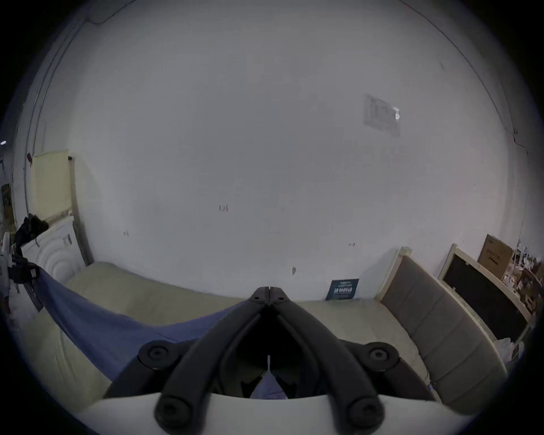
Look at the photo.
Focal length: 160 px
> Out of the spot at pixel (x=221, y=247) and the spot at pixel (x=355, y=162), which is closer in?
The spot at pixel (x=355, y=162).
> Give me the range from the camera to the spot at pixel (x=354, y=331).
About 55.8 cm.
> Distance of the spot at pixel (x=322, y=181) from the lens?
About 63.0 cm.
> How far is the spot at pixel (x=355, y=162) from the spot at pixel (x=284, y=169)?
About 30.8 cm.
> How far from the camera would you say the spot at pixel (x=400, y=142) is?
About 56.6 cm.
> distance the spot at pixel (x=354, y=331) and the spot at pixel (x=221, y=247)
About 73.7 cm.
